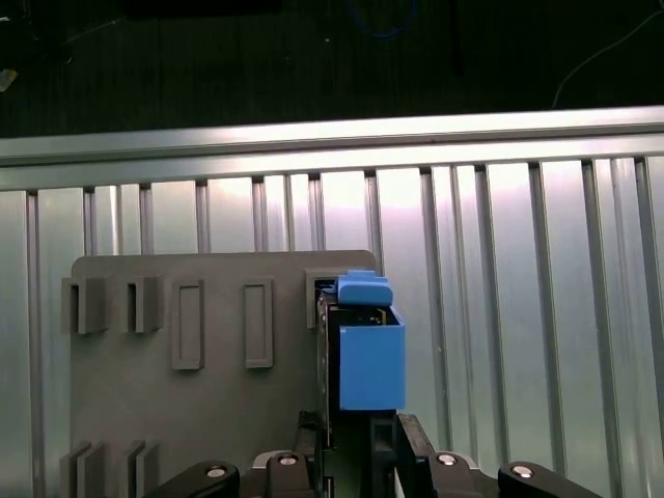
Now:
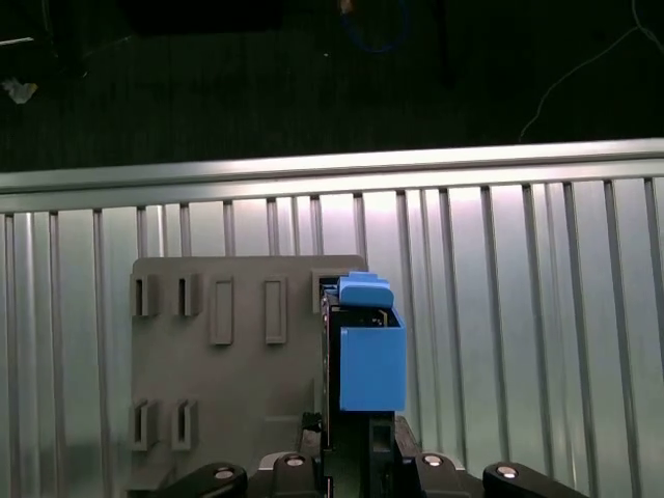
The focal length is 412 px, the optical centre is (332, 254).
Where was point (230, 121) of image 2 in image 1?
[225, 111]
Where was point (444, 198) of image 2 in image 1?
[481, 178]
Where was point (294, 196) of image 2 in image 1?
[287, 174]
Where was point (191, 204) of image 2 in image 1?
[154, 185]
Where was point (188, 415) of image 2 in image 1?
[141, 466]
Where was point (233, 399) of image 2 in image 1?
[207, 441]
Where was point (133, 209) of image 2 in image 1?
[78, 190]
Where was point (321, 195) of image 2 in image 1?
[322, 173]
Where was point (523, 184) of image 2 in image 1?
[583, 159]
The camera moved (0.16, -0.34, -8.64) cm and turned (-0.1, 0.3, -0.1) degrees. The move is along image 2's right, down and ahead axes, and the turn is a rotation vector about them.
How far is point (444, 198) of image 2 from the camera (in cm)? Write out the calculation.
Same point in image 1: (481, 178)
Lens distortion: small
With the camera's turn undone = (481, 178) rotated by (0.1, -0.3, 0.1) degrees = (479, 178)
Disparity in x = 479 - 444 = 35 px
Pixels from centre = 479 - 332 = 147 px
Depth = (focal length * move right - pixels from centre * move ahead) / disparity = (412 * 0.16 - 147 * (-8.64)) / 35 = (65.92 - (-1270.08)) / 35 = 1336 / 35 = 38.2 cm
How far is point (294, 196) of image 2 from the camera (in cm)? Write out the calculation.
Same point in image 1: (287, 174)
Lens distortion: small
With the camera's turn undone = (287, 174) rotated by (0.1, -0.3, 0.1) degrees = (285, 173)
Disparity in y = 173 - 196 = -23 px
Pixels from centre = 173 - 254 = -81 px
Depth = (focal length * move down - pixels from centre * move ahead) / disparity = (412 * (-0.34) - (-81) * (-8.64)) / (-23) = (-140.08 - 699.84) / (-23) = -839.92 / (-23) = 36.5 cm
